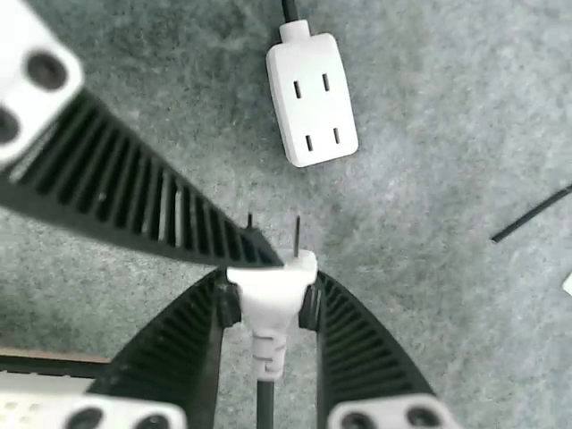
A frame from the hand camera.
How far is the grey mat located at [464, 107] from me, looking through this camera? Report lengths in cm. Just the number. 19.1
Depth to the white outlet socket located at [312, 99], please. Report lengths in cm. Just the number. 16.4
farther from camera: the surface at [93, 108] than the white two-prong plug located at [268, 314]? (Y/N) N
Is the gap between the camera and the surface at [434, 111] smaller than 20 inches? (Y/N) Y
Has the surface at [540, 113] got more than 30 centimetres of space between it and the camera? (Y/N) N
